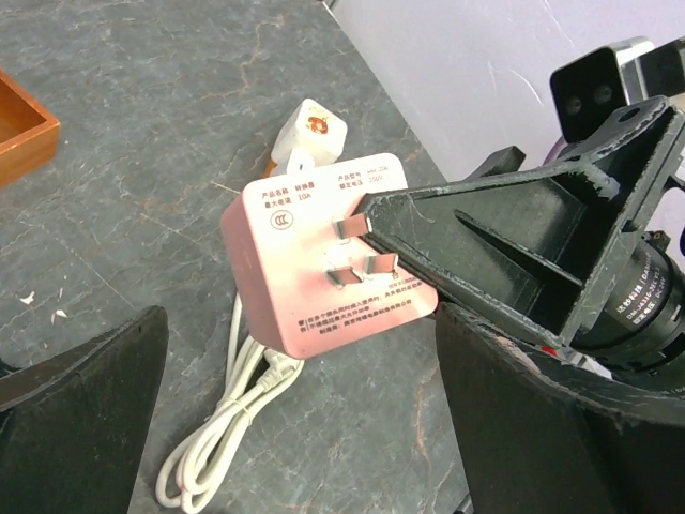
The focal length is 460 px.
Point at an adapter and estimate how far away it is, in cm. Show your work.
Pixel: (328, 293)
Edges: (304, 173), (350, 341)
Apparent size = sqrt((350 - 304)^2 + (341 - 173)^2) = 174 px
Actual size: about 5.8 cm
Depth = focal length * actual size / apparent size = 460 * 5.8 / 174 = 15.3 cm
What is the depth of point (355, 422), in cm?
44.5
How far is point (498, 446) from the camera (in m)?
0.10
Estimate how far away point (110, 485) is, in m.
0.11
